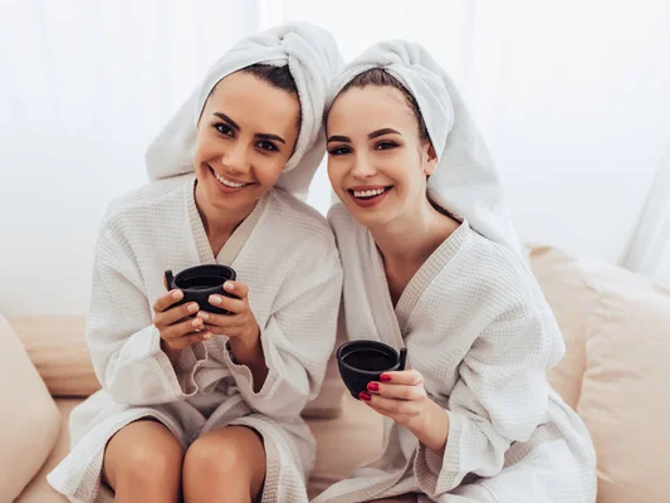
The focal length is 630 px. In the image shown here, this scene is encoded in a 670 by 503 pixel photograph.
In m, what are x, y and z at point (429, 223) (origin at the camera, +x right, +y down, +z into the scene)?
(0.20, -0.06, 1.31)

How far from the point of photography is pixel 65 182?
6.49 feet

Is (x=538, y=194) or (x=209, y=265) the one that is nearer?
(x=209, y=265)

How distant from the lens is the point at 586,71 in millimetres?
1823

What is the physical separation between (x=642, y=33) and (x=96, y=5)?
5.07 ft

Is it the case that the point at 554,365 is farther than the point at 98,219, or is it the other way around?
the point at 98,219

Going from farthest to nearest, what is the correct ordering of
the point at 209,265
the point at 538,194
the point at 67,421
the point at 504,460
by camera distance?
the point at 538,194, the point at 67,421, the point at 504,460, the point at 209,265

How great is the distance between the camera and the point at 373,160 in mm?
1189

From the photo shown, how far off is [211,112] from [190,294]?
377 mm

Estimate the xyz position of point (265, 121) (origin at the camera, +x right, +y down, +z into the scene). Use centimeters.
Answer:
(-13, -24, 117)

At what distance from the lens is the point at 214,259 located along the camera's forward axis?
4.45ft

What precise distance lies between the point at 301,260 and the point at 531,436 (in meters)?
0.62

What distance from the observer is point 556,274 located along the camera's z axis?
1803 mm

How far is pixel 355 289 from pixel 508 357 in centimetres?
36

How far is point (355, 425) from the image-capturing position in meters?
1.70

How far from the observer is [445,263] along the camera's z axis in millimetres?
1295

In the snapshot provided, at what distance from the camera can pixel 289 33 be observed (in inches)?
49.3

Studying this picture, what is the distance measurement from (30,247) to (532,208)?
1.63m

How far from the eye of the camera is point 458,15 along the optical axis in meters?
1.74

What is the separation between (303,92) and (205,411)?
751 mm

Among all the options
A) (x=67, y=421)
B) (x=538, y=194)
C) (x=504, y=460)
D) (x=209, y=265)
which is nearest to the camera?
(x=209, y=265)

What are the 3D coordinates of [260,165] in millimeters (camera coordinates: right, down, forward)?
(-143, -166, 1210)

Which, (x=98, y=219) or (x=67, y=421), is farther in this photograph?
(x=98, y=219)
